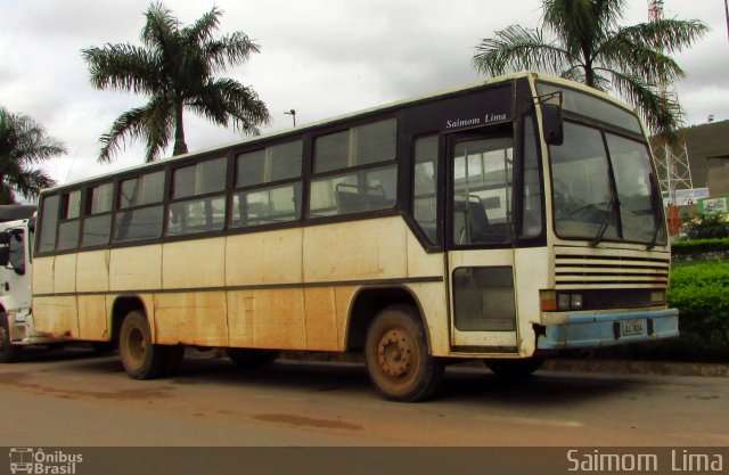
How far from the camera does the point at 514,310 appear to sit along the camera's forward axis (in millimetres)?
6539

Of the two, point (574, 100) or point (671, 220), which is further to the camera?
point (671, 220)

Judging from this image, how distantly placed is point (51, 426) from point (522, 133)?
5.38 m

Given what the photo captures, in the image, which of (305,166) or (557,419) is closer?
(557,419)

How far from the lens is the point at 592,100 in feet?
24.4

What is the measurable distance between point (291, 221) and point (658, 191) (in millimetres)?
4059

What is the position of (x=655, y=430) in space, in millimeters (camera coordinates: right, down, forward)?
(2341, 1549, 5906)

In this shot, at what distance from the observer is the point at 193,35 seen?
797 inches

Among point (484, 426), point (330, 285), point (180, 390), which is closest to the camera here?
point (484, 426)

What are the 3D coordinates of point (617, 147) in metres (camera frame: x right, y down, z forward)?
(2.58, -0.92, 7.48)

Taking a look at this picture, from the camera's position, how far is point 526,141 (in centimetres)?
665

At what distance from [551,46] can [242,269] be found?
9916mm

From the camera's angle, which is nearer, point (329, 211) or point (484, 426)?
point (484, 426)

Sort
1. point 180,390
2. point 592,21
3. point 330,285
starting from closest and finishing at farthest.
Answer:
point 330,285 < point 180,390 < point 592,21

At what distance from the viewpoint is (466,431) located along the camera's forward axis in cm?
624

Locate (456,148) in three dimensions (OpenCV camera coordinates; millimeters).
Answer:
(886, -859, 7098)

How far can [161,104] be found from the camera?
792 inches

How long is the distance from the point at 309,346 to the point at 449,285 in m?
2.06

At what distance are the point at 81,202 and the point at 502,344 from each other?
321 inches

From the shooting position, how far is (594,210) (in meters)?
6.97

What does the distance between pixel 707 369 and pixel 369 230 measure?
4182 mm

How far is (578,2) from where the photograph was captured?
50.5 ft

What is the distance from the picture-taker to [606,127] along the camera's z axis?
744 centimetres
